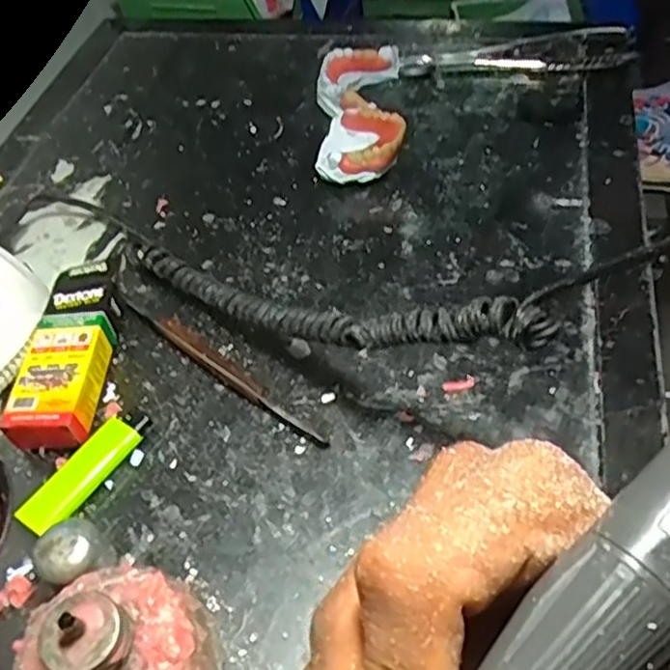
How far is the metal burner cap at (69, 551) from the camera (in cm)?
31.8
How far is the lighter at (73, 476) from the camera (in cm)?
35.6
